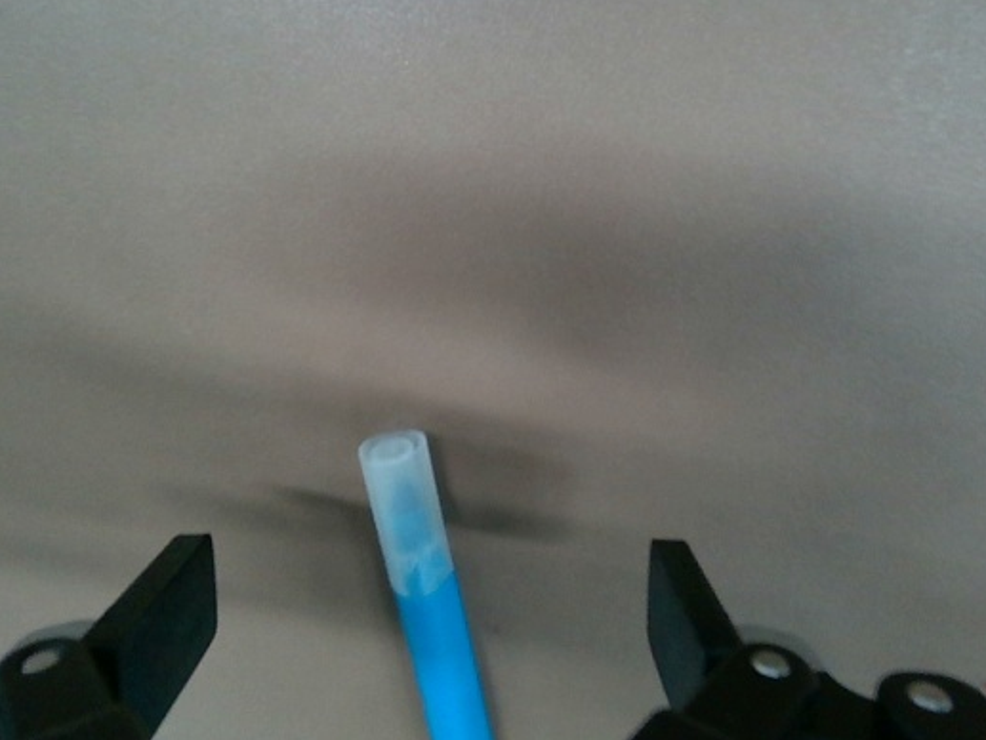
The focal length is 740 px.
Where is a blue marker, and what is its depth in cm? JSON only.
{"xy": [397, 468], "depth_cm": 15.8}
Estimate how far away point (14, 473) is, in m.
0.170
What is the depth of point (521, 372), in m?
0.161
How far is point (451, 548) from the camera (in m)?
0.174
